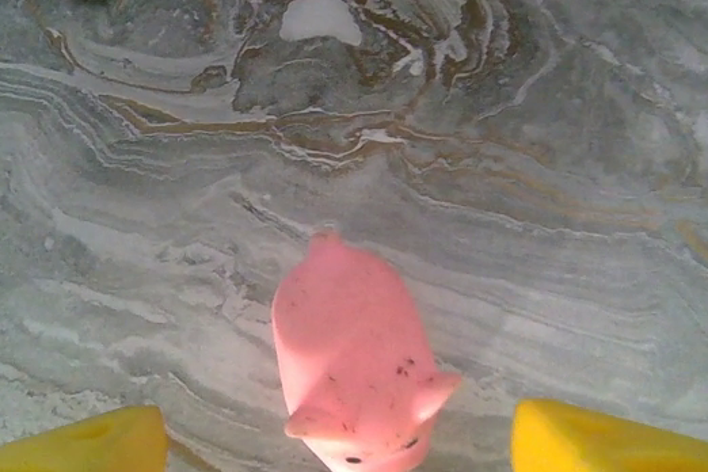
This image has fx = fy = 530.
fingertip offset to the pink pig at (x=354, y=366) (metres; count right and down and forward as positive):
[0.00, -0.01, 0.01]
